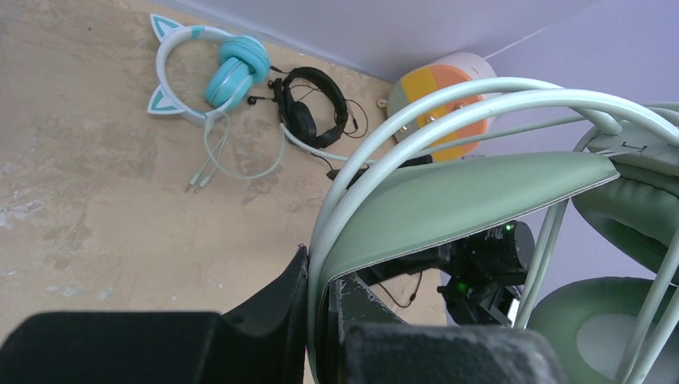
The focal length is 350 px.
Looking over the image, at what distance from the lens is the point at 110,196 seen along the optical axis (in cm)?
47.3

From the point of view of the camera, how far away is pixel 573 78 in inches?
30.42

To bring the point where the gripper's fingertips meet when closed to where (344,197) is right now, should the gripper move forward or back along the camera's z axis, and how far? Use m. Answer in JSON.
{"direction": "back", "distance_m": 0.033}

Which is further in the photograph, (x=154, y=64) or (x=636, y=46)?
(x=636, y=46)

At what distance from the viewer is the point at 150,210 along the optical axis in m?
0.504

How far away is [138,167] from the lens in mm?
503

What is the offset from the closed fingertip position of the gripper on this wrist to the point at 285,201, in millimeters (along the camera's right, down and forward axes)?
(-107, -13, 517)

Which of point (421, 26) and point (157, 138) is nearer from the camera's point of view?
point (157, 138)

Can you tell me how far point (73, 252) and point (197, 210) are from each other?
0.167 meters

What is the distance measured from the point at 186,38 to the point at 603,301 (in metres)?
0.643

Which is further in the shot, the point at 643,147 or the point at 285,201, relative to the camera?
the point at 285,201

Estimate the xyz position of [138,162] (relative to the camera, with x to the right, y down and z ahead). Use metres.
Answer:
(-0.305, -0.049, 0.504)

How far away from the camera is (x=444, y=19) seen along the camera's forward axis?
74.7cm

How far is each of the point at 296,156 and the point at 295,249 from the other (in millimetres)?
187

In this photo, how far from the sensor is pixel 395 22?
2.410ft

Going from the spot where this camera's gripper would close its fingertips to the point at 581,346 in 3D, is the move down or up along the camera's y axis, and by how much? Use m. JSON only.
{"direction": "down", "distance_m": 0.053}

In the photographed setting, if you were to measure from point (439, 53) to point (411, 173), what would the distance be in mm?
859

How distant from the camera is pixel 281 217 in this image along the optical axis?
25.73 inches

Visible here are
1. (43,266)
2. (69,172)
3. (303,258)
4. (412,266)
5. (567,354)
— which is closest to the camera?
(303,258)

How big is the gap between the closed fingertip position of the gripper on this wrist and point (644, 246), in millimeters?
160

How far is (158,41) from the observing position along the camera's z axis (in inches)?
21.81

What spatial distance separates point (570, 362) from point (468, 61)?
2.487 feet

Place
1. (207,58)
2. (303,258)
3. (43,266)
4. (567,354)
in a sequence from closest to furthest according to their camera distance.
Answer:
1. (303,258)
2. (567,354)
3. (43,266)
4. (207,58)

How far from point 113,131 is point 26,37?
14.7 cm

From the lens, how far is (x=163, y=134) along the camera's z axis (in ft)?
1.755

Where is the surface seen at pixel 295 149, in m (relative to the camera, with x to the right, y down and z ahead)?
(-0.100, -0.094, 0.703)

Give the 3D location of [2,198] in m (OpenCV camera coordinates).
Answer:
(-0.403, 0.003, 0.401)
